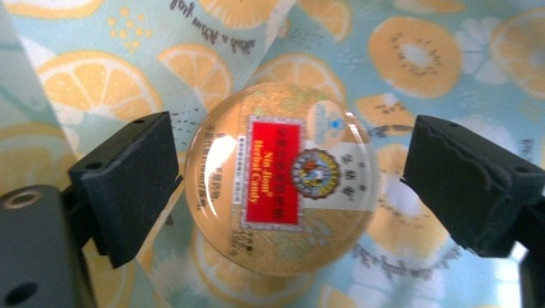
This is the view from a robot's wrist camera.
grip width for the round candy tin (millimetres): 68
